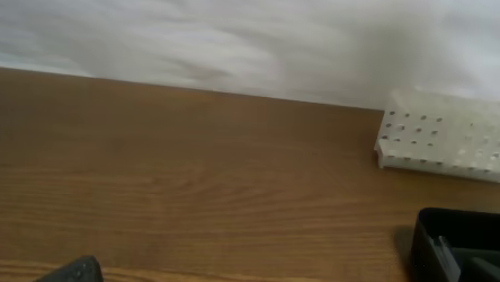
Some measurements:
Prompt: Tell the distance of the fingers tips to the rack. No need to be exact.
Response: I'd put it at 43 centimetres.

